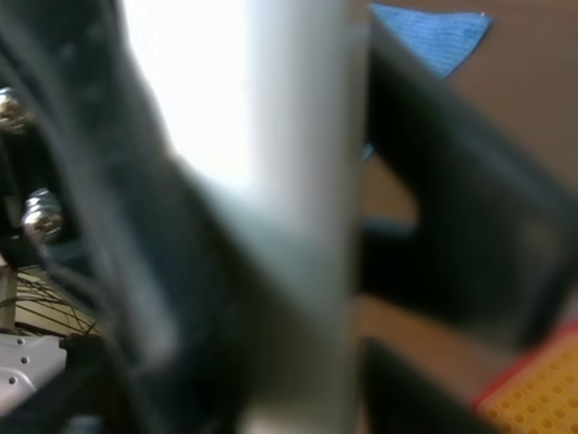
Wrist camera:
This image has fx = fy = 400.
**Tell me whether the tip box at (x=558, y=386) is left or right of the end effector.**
right

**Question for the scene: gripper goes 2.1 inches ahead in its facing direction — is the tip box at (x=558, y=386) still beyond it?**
yep

